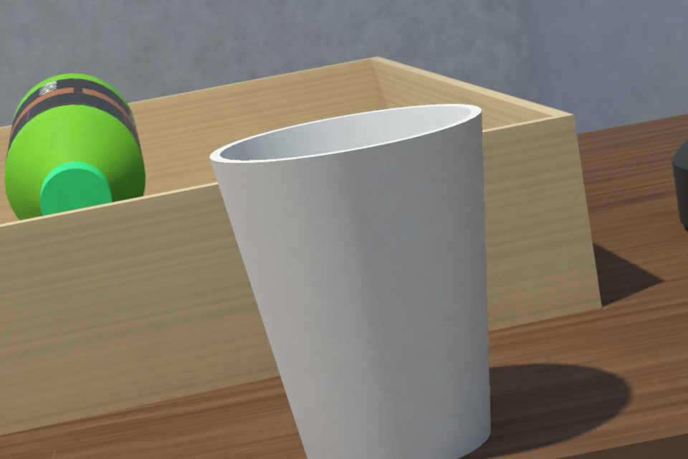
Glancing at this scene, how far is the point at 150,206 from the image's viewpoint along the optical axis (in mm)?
569

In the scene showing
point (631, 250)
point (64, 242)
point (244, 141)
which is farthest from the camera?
point (631, 250)

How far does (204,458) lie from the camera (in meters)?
0.51

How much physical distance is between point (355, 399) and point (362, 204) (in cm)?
6.0

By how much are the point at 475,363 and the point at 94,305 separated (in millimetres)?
167

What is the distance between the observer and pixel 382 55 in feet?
14.33

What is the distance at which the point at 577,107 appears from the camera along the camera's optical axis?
4.48 m

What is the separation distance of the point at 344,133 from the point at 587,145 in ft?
1.61

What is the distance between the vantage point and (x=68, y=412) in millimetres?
577

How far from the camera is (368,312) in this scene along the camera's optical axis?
44.6 centimetres

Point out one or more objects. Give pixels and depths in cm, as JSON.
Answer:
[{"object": "bottle", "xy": [72, 148], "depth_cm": 68.6}]

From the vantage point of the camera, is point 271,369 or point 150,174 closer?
point 271,369

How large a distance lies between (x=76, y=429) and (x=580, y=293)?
19.5cm

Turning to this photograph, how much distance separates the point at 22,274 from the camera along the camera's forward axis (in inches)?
22.27

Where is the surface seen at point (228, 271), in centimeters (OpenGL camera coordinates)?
(-4.2, -1.5, -57.8)

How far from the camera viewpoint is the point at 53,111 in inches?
27.81

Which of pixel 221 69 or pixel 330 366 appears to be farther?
pixel 221 69

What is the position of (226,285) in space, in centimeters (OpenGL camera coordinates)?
(-4.3, -2.0, -57.8)
